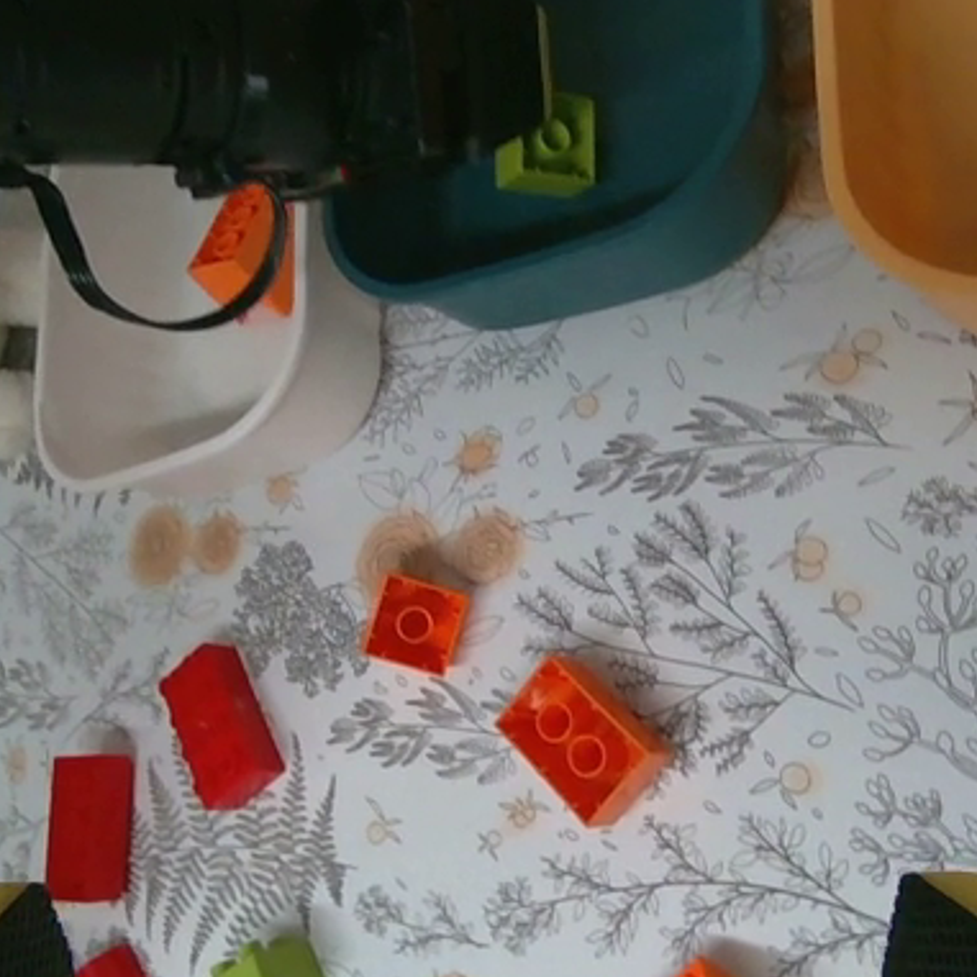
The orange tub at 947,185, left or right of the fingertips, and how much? Right: 14.9 cm.
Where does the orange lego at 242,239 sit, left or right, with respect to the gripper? Left.
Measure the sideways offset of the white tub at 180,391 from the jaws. Left: 13.8 cm.
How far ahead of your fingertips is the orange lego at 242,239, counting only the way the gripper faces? 38.7 cm.
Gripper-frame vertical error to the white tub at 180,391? Down: 6.9 cm.
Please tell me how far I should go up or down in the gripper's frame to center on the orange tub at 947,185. Up: 4.2 cm.
